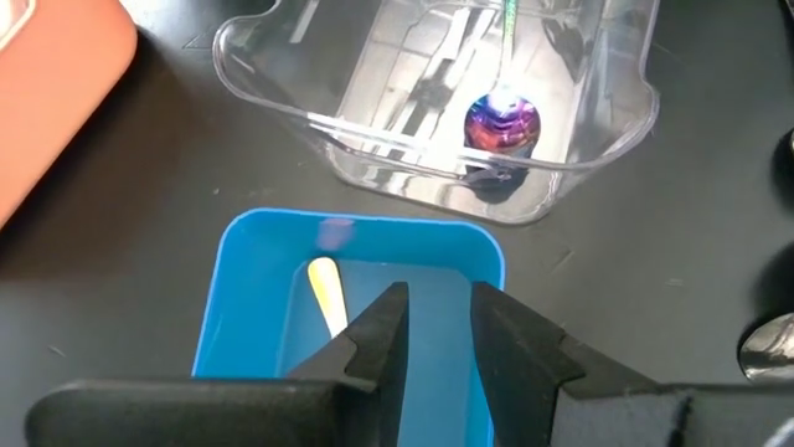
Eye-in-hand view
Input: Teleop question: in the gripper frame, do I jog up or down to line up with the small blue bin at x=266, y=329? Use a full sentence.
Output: In the gripper's own frame, pointing straight at the small blue bin at x=266, y=329 requires the gripper to move down.
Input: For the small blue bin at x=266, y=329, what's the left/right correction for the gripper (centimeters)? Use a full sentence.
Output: The off-center distance of the small blue bin at x=266, y=329 from the gripper centerline is 8 cm left.
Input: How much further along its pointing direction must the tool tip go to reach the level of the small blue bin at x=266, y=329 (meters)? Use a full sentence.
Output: The remaining forward travel before the fingers are even with the small blue bin at x=266, y=329 is 0.09 m.
